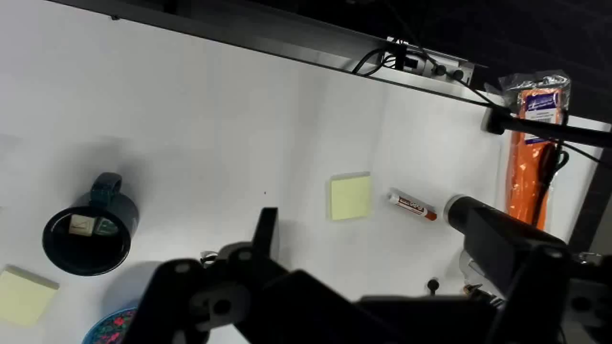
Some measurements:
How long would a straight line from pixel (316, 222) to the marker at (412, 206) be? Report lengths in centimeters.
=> About 19.3 centimeters.
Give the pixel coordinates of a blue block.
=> Blue block not found.
